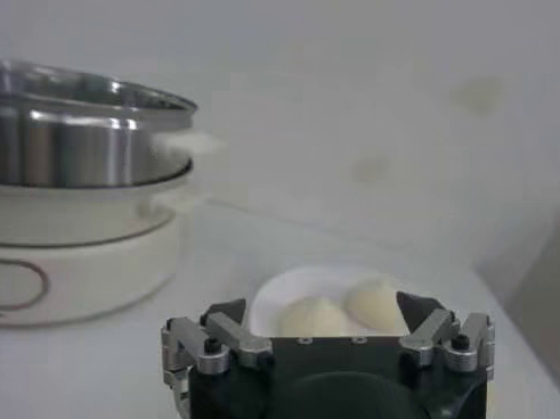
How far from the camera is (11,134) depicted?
298mm

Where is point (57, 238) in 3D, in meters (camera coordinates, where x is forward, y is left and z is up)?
(0.330, 0.188, -0.025)

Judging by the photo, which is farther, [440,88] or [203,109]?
[203,109]

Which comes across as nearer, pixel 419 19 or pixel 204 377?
pixel 204 377

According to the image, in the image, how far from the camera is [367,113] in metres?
0.668

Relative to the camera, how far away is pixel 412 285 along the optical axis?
628mm

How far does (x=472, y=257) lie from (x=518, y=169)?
0.185 metres

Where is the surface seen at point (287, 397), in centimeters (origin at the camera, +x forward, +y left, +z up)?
(12.7, -0.3, -6.5)

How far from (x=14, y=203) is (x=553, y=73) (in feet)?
2.484

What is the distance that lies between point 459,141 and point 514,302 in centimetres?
34.6

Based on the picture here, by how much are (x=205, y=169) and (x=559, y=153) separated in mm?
649

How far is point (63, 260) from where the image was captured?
1.096ft

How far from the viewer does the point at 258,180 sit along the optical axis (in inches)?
29.13

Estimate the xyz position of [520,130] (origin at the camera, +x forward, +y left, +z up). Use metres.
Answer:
(0.626, -0.420, 0.138)

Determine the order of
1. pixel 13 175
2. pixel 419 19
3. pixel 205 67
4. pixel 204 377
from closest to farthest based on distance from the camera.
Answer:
pixel 204 377 < pixel 13 175 < pixel 419 19 < pixel 205 67

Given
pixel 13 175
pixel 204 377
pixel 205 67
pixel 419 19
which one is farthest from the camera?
pixel 205 67

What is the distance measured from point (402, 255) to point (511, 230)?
208 mm

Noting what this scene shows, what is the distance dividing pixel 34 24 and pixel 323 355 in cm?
87.8

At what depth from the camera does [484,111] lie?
629mm

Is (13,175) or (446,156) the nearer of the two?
(13,175)

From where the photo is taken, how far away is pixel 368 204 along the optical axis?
0.713 metres

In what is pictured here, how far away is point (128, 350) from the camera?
14.43 inches

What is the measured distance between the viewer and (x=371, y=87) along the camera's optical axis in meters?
0.656
